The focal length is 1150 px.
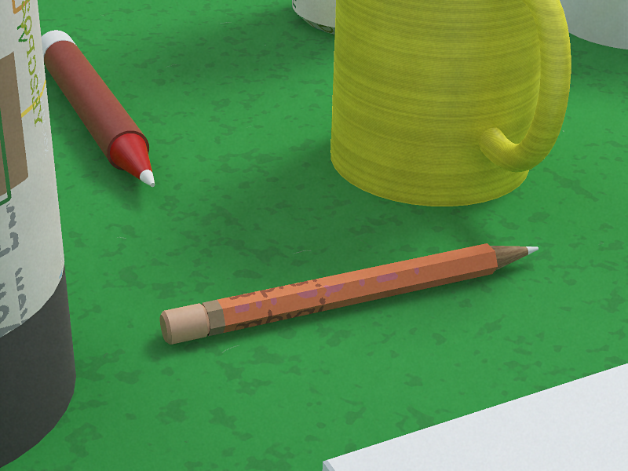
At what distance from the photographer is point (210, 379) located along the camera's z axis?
1.116 ft

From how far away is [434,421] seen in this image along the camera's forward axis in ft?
1.071

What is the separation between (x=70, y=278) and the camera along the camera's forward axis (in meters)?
0.384

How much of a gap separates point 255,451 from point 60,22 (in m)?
0.335

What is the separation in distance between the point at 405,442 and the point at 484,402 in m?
0.065

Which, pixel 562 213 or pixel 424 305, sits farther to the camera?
pixel 562 213

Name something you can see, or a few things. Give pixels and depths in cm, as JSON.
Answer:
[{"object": "marker", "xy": [97, 107], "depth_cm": 46.1}]

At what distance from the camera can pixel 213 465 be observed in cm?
30.9

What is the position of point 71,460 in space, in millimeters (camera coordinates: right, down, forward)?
(-65, 60, 309)

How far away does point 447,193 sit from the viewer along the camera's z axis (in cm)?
42.9

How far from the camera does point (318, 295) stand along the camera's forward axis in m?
0.365

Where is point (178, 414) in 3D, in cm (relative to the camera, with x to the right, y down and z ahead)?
(-3.8, 5.0, 32.6)

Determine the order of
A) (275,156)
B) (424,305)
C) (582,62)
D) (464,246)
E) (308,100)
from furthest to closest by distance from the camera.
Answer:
(582,62), (308,100), (275,156), (464,246), (424,305)

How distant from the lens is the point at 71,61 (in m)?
0.498

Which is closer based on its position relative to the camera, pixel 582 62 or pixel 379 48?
pixel 379 48

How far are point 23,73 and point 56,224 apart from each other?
48 mm

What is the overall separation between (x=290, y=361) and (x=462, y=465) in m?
0.091

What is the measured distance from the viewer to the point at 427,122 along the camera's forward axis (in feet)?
1.358
